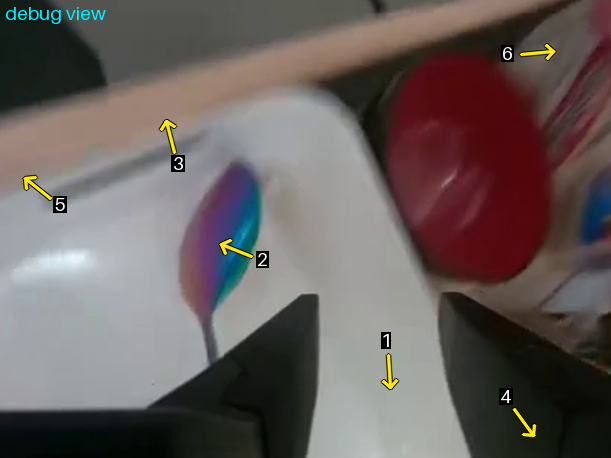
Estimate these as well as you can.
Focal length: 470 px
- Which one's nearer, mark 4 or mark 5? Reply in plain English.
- Mark 4.
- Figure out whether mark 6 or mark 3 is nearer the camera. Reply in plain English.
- Mark 3, I think.
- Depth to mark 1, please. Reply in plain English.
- 22.4 centimetres, roughly.
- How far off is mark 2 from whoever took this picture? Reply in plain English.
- 19.4 centimetres.
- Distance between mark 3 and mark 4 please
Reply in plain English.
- About 19.8 centimetres apart.
